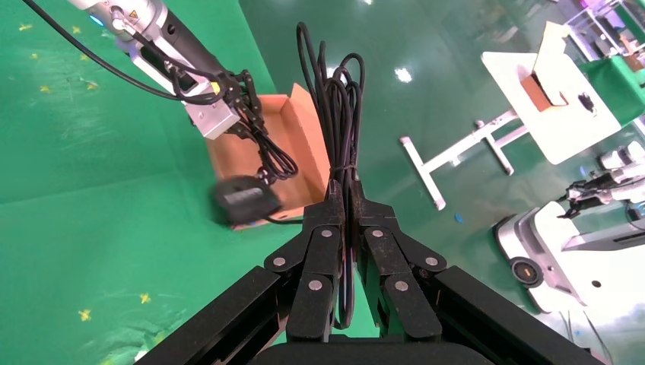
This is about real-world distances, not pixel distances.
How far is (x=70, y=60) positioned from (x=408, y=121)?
5.493 feet

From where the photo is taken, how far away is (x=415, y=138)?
1.898m

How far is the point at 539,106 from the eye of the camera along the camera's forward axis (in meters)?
1.430

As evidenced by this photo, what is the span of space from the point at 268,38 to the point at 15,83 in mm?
1324

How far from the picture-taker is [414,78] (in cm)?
218.6

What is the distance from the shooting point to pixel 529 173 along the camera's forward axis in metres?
2.484

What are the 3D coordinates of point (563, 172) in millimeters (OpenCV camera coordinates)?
(2079, -115, 2858)

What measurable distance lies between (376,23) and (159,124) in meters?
2.042

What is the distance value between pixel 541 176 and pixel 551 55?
4.684 feet

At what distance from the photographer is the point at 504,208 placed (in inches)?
82.91

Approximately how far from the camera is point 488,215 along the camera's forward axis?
1982 millimetres

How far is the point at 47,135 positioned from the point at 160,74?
23.5cm

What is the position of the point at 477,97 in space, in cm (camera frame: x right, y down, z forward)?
(116.7, -67.8, 252.7)

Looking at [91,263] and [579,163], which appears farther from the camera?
[579,163]

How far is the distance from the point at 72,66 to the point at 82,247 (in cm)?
31.3

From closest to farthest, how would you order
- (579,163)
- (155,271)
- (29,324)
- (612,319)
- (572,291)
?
(29,324) → (155,271) → (572,291) → (612,319) → (579,163)

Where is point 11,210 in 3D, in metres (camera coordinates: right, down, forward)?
(-0.410, 0.031, 0.429)

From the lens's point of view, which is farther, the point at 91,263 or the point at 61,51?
the point at 61,51

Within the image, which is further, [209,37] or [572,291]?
[572,291]

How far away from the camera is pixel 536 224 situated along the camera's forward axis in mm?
1789

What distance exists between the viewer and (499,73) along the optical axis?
4.550ft

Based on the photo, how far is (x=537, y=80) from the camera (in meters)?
1.416

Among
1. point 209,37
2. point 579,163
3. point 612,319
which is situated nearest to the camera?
point 209,37
